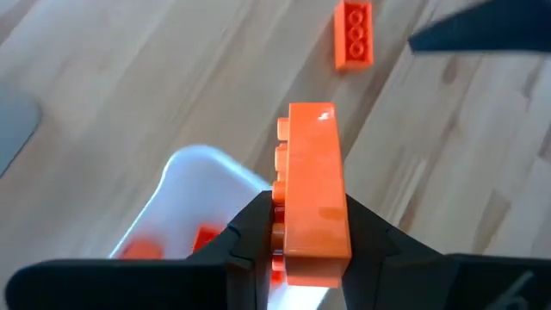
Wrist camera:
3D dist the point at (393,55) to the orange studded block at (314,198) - 28.4 centimeters
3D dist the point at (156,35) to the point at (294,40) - 13.4 centimeters
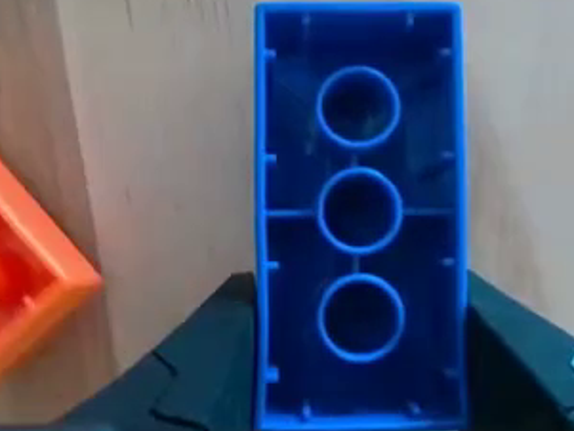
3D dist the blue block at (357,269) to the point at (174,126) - 6.0 centimeters
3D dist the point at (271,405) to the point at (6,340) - 4.9 centimeters
